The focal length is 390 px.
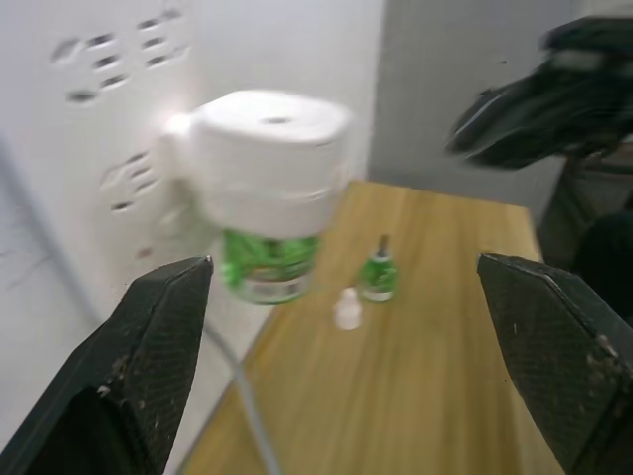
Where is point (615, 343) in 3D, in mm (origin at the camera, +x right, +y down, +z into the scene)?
(46, 16, 61)

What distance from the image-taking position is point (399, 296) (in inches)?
16.76

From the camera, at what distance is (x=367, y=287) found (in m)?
0.417

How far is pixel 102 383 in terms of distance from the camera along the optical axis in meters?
0.057

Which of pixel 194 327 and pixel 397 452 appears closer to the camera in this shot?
pixel 194 327

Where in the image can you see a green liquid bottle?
[270, 265]

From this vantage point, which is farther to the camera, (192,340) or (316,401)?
(316,401)

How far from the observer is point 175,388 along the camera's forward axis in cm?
7.5

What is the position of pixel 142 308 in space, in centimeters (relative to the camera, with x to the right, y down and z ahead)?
(-3.1, 1.2, 7.0)

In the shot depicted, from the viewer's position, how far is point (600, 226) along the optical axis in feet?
2.585

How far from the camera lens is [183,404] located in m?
0.079

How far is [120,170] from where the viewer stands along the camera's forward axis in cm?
15.2

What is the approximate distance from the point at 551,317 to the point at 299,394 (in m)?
0.288

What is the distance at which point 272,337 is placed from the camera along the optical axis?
0.382 metres

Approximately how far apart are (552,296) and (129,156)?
0.150m

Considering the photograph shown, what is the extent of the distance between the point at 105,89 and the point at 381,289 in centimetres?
32.6

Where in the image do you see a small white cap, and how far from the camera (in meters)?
[345,310], 0.382 meters

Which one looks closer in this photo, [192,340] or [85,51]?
[192,340]
